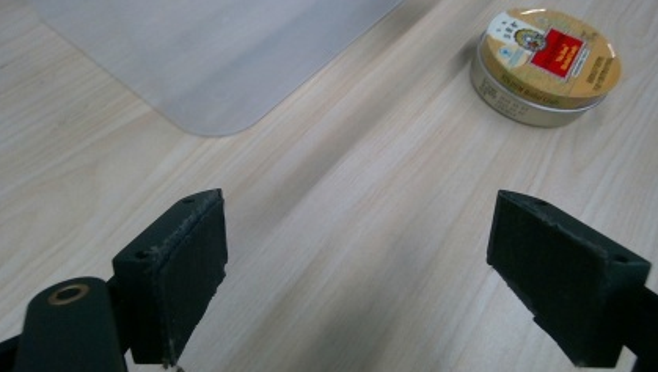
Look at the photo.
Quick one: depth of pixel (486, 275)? About 0.144 meters
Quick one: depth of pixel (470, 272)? About 0.144 meters
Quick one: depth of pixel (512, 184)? About 0.166 meters
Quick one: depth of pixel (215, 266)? About 0.085 meters
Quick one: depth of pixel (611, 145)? About 0.180 meters
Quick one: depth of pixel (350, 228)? About 0.151 meters
